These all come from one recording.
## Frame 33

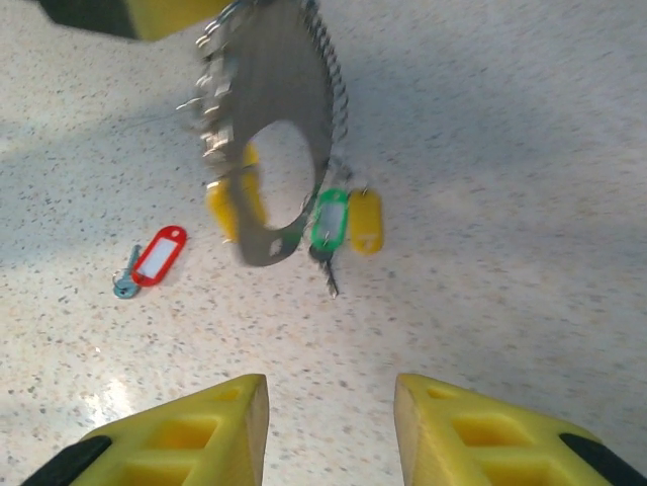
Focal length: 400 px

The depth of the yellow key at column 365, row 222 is 263 mm.
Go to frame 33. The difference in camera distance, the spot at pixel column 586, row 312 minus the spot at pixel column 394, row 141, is -66 mm.
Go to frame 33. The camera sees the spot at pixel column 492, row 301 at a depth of 243 mm.
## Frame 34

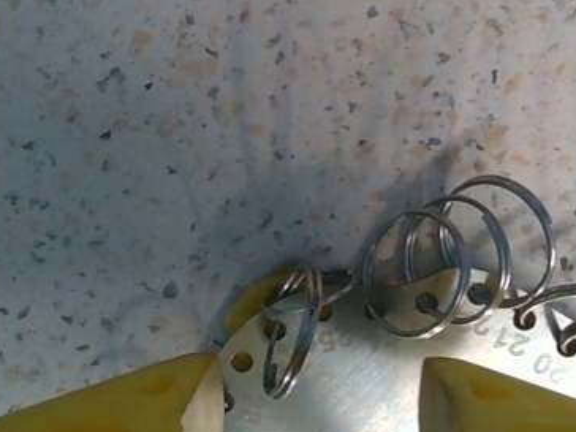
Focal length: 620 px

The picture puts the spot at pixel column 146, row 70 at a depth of 120 mm.
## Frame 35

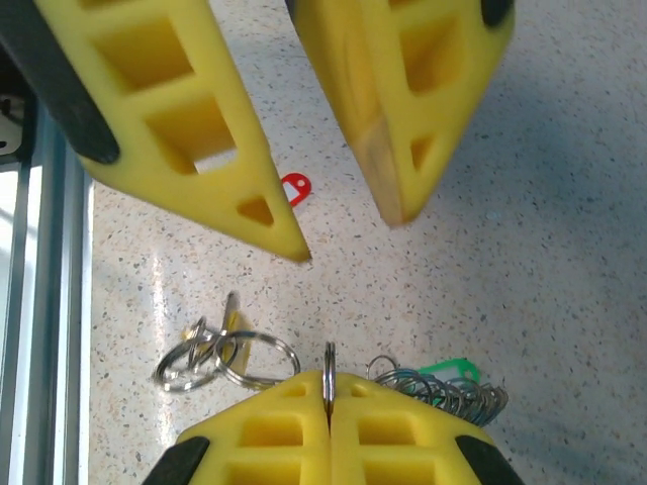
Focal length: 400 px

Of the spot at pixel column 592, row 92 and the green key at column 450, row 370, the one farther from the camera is the spot at pixel column 592, row 92.
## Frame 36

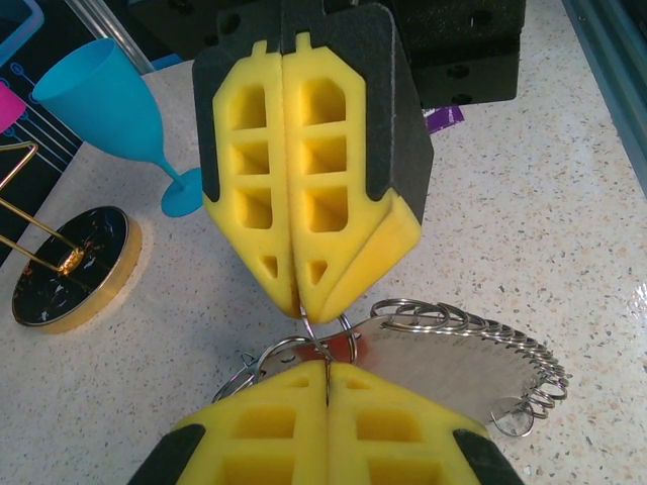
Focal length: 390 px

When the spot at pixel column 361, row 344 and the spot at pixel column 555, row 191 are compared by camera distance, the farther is the spot at pixel column 555, row 191.
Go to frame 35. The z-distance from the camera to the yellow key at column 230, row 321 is 257 mm.
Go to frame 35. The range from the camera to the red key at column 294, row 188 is 285 mm.
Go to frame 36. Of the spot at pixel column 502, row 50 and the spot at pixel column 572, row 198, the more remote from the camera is the spot at pixel column 572, row 198.
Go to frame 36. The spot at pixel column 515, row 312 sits 251 mm from the camera.
